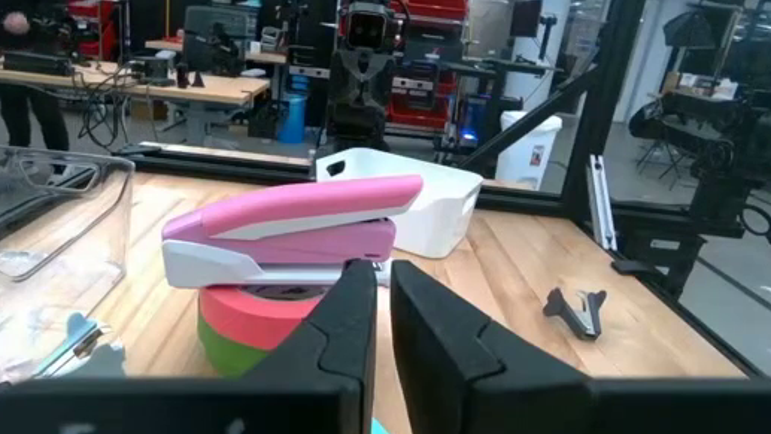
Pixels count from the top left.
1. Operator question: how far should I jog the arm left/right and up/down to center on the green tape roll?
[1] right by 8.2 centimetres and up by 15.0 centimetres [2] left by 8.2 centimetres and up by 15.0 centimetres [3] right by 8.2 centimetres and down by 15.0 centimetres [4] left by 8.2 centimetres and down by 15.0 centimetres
4
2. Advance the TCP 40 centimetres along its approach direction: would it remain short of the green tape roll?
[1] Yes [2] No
2
